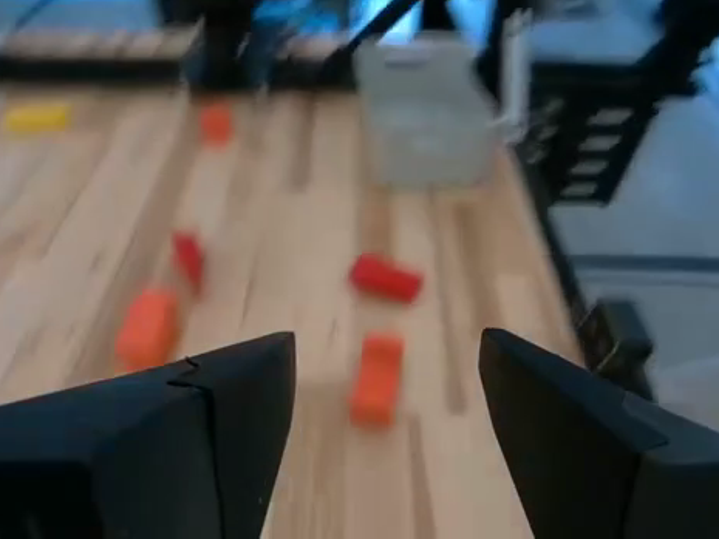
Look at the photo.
**Question:** Left or right of the gripper: the orange block at pixel (149, 331)?
**Answer:** left

**Question:** How much more must the gripper move forward for its fingers to be level with the orange block at pixel (149, 331) in inches?
**Answer:** about 9.7 in

